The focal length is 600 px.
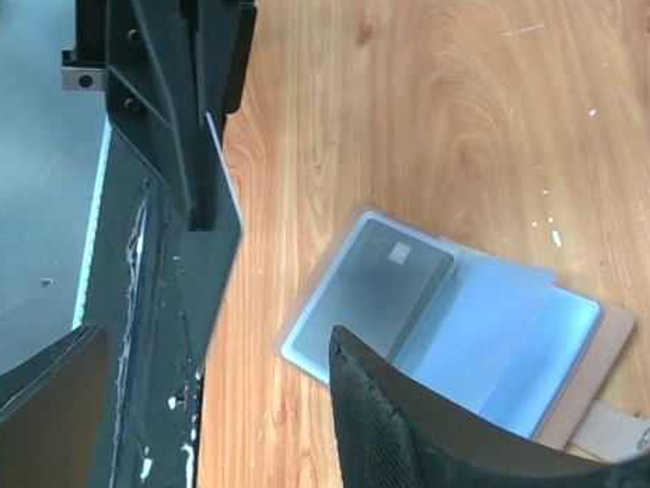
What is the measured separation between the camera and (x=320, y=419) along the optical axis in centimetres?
33.3

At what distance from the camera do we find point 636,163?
1.028 ft

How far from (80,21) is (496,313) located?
22.8cm

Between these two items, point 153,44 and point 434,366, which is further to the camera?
point 434,366

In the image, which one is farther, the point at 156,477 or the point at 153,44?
the point at 156,477

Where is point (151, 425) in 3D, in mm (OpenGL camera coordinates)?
(-114, -120, -382)

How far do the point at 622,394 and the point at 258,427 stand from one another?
185 mm

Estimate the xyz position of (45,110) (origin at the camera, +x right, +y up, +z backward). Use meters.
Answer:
(-0.287, 0.138, -0.587)

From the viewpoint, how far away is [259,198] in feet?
1.359

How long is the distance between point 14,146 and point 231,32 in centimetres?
47.5

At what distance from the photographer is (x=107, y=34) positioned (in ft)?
0.747

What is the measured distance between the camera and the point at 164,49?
7.98 inches

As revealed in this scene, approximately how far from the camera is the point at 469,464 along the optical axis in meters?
0.069

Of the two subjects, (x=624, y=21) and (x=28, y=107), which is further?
(x=28, y=107)

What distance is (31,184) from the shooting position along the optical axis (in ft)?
1.796

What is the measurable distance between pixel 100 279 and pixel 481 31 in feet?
1.042

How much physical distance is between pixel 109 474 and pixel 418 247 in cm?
24.7

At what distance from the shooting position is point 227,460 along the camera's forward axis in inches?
13.69

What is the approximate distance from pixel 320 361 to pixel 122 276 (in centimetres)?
19.3

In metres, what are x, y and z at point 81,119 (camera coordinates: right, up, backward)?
(-0.231, 0.118, -0.548)

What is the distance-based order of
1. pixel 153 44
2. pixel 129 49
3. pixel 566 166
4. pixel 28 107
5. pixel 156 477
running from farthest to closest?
1. pixel 28 107
2. pixel 156 477
3. pixel 566 166
4. pixel 129 49
5. pixel 153 44

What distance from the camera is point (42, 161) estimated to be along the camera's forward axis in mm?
554

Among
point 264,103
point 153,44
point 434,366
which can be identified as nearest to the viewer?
point 153,44
